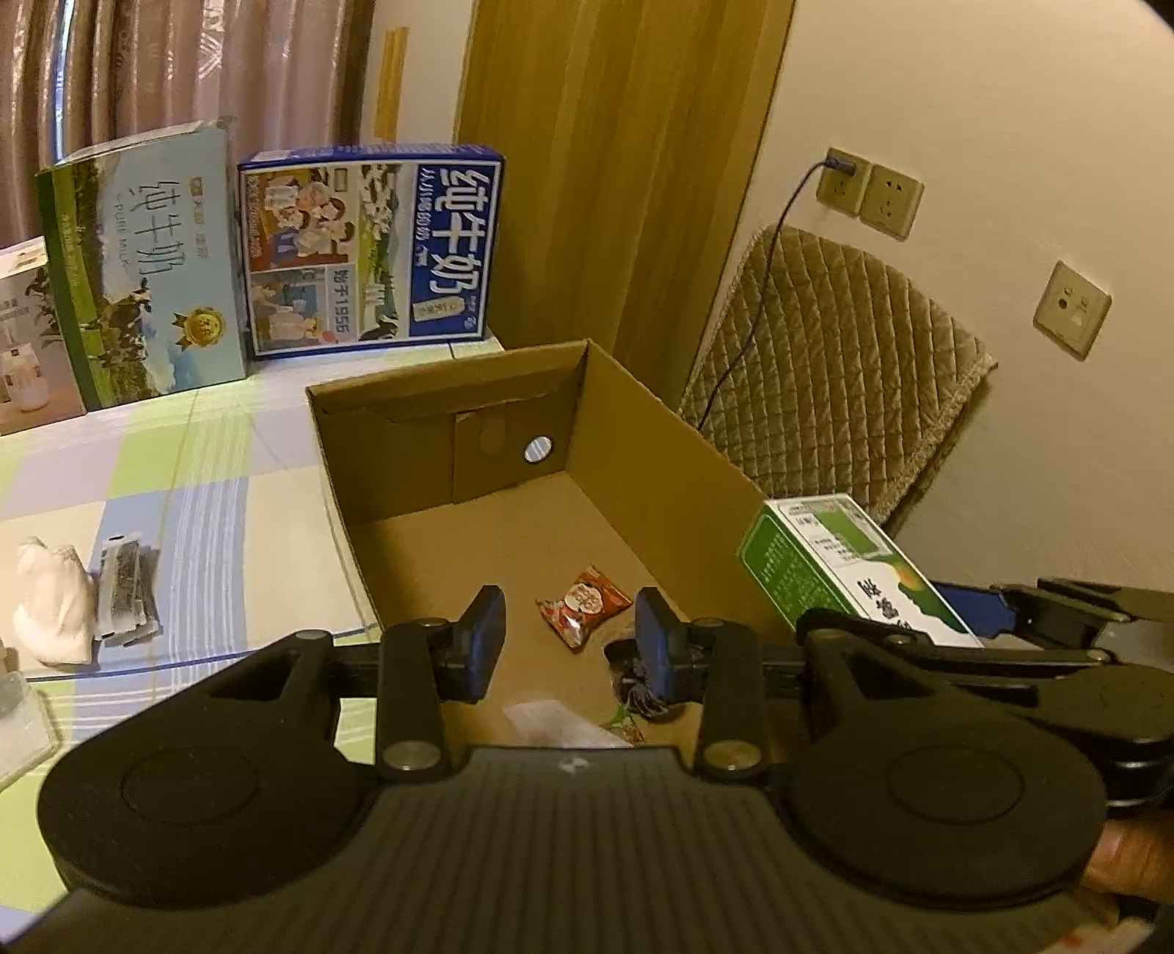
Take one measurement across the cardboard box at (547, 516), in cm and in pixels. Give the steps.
Physical size ≈ 24.8 cm
Edges: (516, 350), (586, 718)
Size in pixels = √((586 − 516)² + (718 − 350)²) = 375 px
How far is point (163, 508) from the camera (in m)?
0.361
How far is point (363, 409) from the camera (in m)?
0.333
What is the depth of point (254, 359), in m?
0.534
